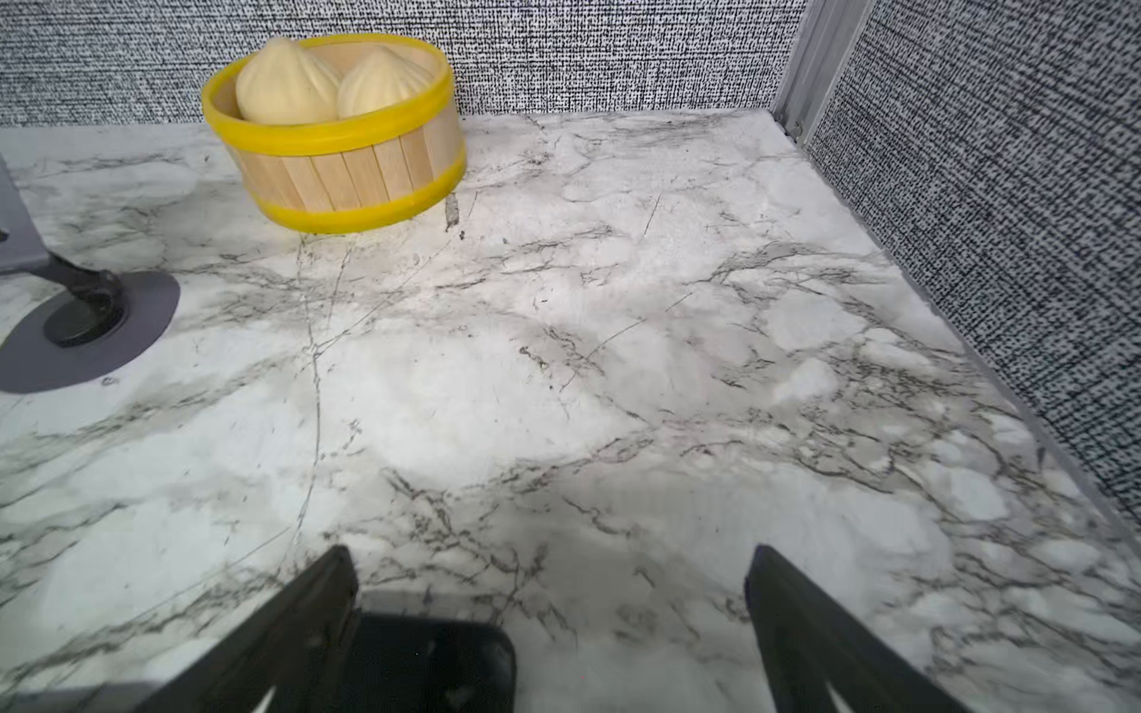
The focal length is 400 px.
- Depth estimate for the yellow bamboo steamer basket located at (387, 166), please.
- 25.9 cm.
